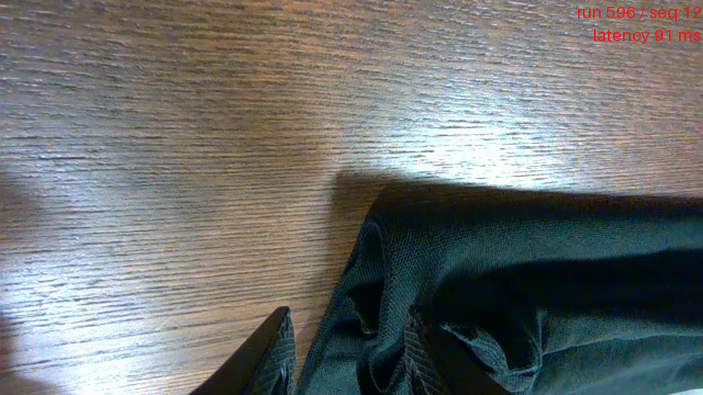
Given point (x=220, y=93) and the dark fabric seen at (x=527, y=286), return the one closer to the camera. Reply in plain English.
It's point (x=220, y=93).

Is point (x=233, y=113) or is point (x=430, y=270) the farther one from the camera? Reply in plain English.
It's point (x=430, y=270).

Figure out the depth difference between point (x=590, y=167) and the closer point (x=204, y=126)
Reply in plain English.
Roughly 4.1cm farther from the camera.

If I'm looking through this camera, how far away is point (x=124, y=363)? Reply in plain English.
Estimated at 12.7cm.

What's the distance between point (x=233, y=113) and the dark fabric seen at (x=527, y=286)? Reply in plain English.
Estimated: 12.0cm.

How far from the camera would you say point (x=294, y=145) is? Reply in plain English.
Depth: 9.4cm.

